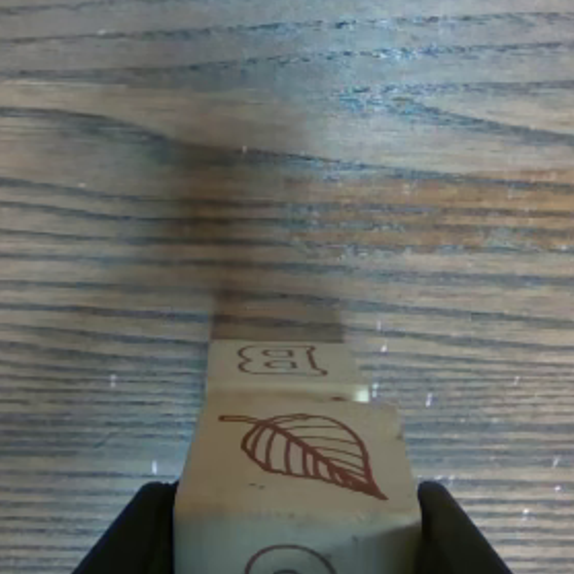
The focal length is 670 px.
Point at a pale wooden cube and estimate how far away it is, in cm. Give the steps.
Pixel: (295, 509)
Edge pixels: (175, 525), (418, 525)
Size in the image = 418 - 175 = 243 px
True size ≈ 2.9 cm
Depth = focal length * true size / size in the image = 670 * 2.9 / 243 = 8.0 cm
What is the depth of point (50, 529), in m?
0.155
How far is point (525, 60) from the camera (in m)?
0.140
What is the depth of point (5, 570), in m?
0.157
